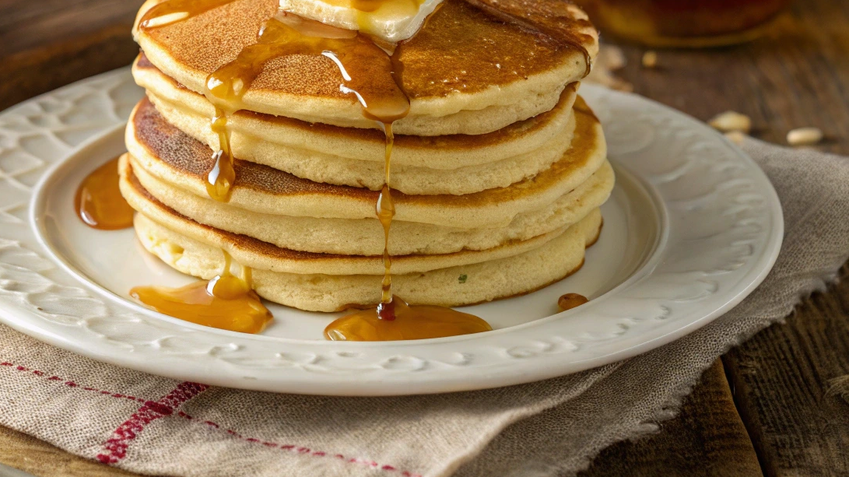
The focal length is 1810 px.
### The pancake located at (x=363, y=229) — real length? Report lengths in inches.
Approximately 5.4 inches.

